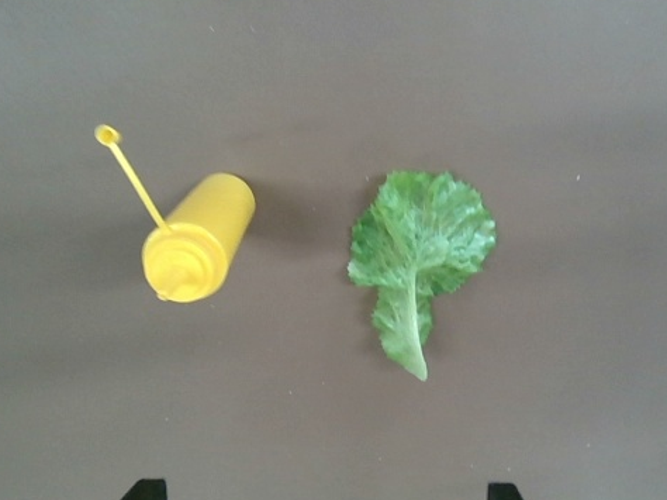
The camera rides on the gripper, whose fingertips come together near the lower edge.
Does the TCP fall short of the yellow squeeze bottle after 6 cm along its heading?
Yes.
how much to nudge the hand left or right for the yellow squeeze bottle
Left by 8.5 cm.
